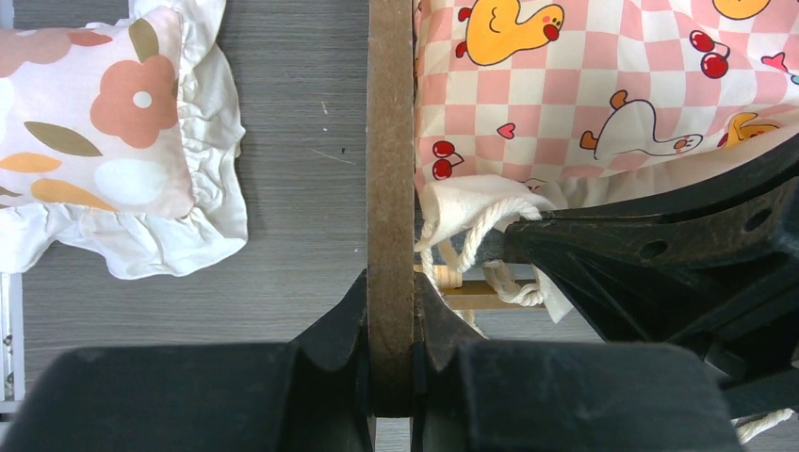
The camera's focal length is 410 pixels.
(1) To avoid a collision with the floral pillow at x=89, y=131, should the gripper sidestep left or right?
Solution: right
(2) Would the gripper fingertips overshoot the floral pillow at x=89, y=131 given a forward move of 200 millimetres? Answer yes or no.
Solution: yes
